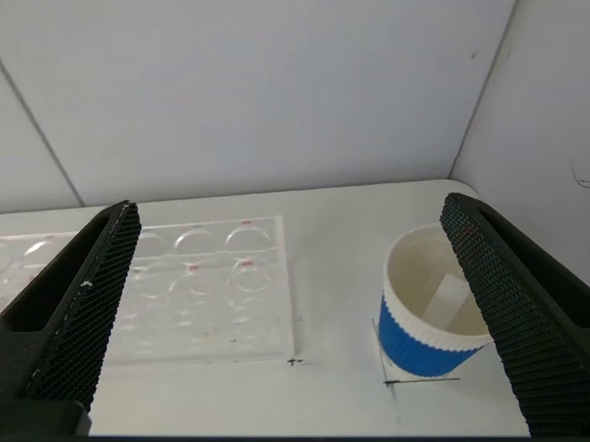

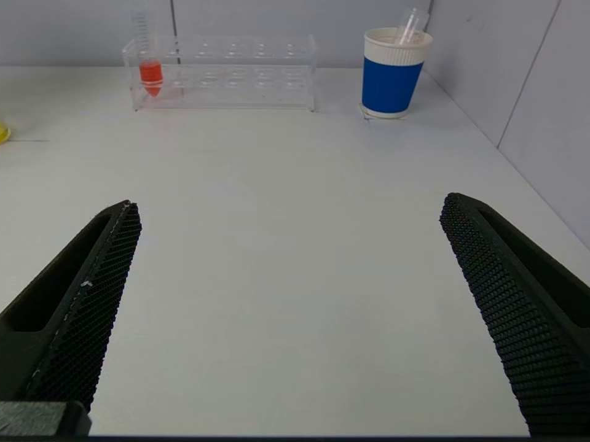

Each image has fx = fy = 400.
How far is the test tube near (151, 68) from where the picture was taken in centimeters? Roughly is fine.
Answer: 49
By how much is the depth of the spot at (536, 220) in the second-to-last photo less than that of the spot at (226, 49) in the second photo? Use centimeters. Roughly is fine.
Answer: 33
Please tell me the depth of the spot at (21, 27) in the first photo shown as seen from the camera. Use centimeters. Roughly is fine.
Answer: 27
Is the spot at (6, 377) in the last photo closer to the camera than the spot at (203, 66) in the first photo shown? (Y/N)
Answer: Y.
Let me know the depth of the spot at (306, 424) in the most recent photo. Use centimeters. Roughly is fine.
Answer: 21
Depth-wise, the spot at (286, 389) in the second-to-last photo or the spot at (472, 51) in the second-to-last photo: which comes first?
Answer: spot at (286, 389) in the second-to-last photo
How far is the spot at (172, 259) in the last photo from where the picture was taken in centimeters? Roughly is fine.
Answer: 30
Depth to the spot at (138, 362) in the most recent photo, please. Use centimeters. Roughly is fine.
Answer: 23
